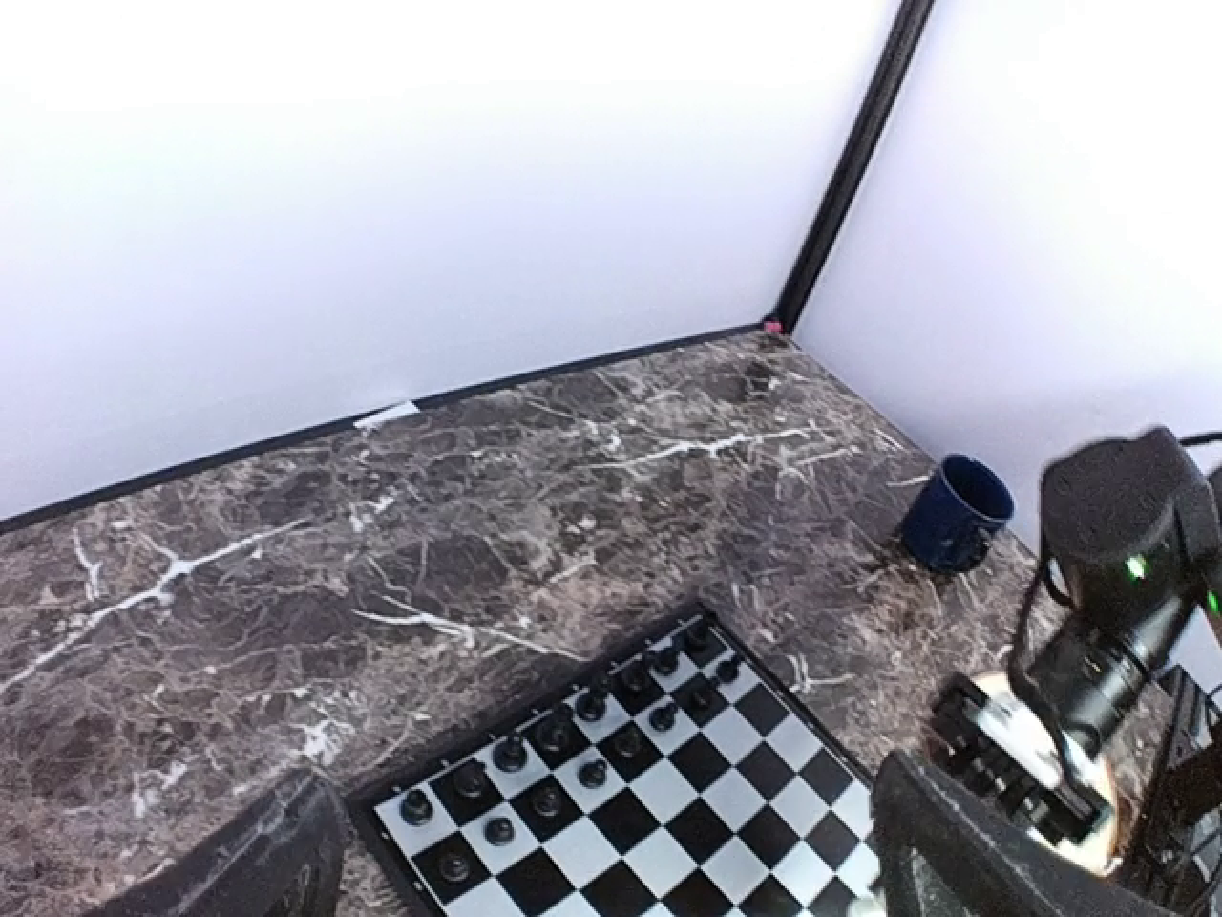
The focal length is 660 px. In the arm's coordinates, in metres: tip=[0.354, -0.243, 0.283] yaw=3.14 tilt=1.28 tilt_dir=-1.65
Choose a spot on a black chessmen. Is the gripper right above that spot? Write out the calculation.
Black chessmen: at (417, 810)
Going straight down, the gripper lands: below the image
Offset right in the image ≈ -0.036 m
Offset up in the image ≈ 0.072 m
Image right, in the arm's axes = (cos(yaw), sin(yaw)) = (cos(3.14), sin(3.14)) = (-1.000, 0.002)
Image up, in the arm's axes = (-sin(yaw), cos(yaw)) = (-0.002, -1.000)
Move = offset right * image right + offset up * image up = -0.036 * (-1.000, 0.002) + 0.072 * (-0.002, -1.000) = (0.036, -0.072) m
Goal = tip + move = (0.354, -0.243) + (0.036, -0.072) = (0.390, -0.315) m
Distance to move = sqrt(0.036^2 + (-0.072)^2) = 0.080 m
Lined up (within 0.02 m)? 0.080 >= 0.02, so no
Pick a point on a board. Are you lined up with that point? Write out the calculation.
Board: at (722, 803)
Going straight down, the gripper lands: below the image
Offset right in the image ≈ 0.140 m
Offset up in the image ≈ 0.095 m
Image right, in the arm's axes = (cos(yaw), sin(yaw)) = (cos(3.14), sin(3.14)) = (-1.000, 0.002)
Image up, in the arm's axes = (-sin(yaw), cos(yaw)) = (-0.002, -1.000)
Move = offset right * image right + offset up * image up = 0.140 * (-1.000, 0.002) + 0.095 * (-0.002, -1.000) = (-0.140, -0.095) m
Goal = tip + move = (0.354, -0.243) + (-0.140, -0.095) = (0.214, -0.338) m
Distance to move = sqrt((-0.140)^2 + (-0.095)^2) = 0.169 m
Lined up (within 0.02 m)? 0.169 >= 0.02, so no
